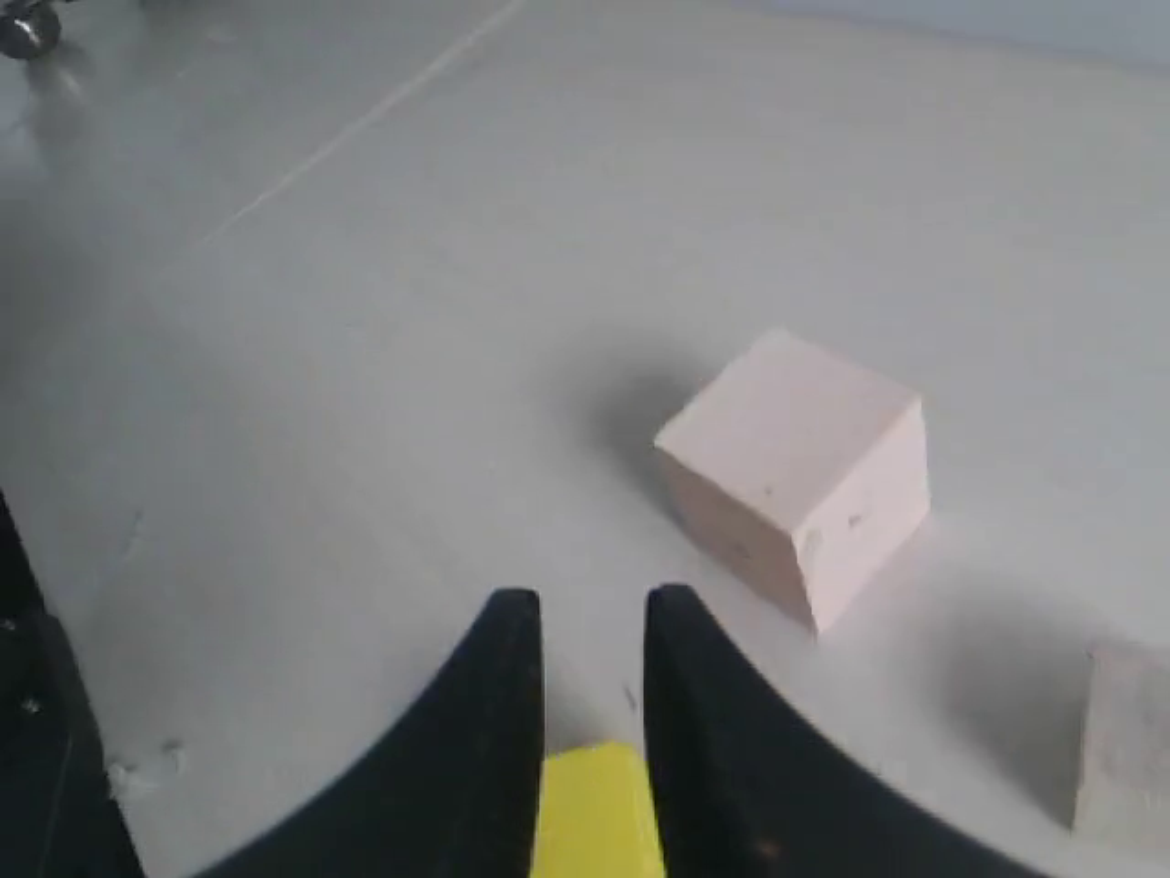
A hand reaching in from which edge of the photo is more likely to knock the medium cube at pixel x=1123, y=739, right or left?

Right.

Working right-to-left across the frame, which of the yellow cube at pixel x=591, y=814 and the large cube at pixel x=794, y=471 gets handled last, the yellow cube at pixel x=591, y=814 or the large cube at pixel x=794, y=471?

The yellow cube.

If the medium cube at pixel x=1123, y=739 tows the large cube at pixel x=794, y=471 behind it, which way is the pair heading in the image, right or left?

Right.

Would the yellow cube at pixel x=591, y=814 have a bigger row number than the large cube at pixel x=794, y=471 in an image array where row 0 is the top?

Yes.

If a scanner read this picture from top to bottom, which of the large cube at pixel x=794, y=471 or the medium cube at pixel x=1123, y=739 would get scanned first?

The large cube.

